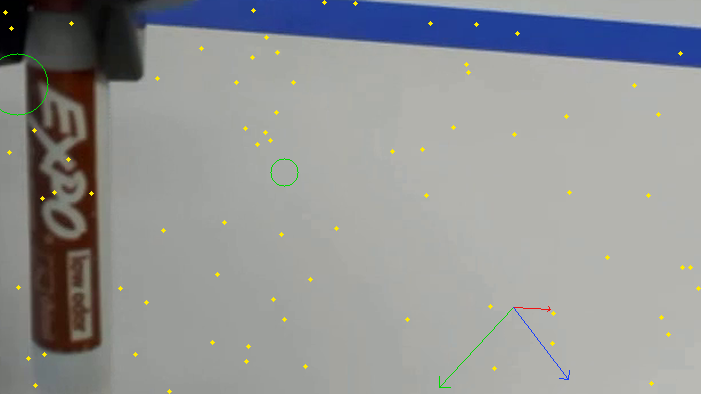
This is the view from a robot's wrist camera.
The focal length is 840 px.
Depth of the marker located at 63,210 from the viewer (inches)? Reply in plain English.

From the viewpoint of this photo, the marker located at 63,210 is 6.6in away.

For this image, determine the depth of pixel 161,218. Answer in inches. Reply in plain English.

Judging by eye, pixel 161,218 is 11.0in from the camera.

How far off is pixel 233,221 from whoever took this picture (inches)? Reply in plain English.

From the lens, pixel 233,221 is about 11.2in away.

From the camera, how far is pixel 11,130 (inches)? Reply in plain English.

Measured from the camera, pixel 11,130 is 11.2in away.

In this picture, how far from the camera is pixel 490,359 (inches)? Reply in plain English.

The camera's distance to pixel 490,359 comes out to 11.0in.

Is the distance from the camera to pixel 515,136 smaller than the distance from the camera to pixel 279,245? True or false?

False.

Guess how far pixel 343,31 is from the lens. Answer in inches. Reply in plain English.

Pixel 343,31 appears at a camera distance of 13.6in.

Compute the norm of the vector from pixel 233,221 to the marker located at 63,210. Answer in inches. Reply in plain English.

The straight-line distance between pixel 233,221 and the marker located at 63,210 is 4.7in.

